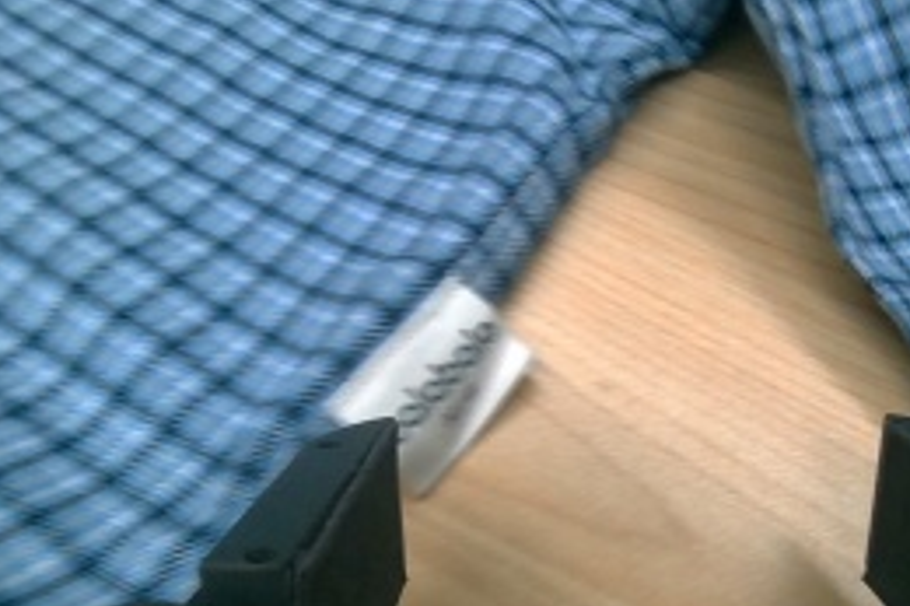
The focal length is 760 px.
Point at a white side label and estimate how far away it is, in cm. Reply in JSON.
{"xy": [435, 387], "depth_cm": 13.2}
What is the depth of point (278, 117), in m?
0.167
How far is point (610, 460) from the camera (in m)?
0.133
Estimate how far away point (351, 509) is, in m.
0.076
